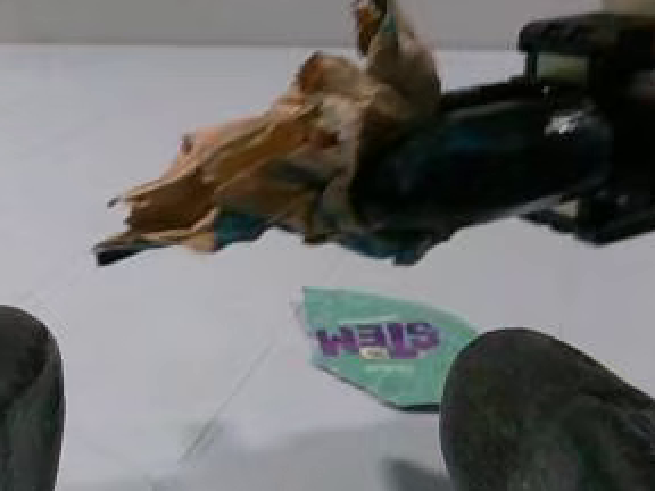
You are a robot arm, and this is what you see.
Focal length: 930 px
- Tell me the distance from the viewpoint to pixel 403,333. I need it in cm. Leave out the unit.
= 41.3
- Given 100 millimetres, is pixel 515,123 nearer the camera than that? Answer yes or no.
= no
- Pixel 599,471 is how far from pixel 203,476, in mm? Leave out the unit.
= 249
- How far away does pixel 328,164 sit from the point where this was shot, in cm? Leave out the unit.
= 24.2
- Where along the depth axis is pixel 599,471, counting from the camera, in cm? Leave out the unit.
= 7.5
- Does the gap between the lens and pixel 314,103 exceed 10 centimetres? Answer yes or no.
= yes
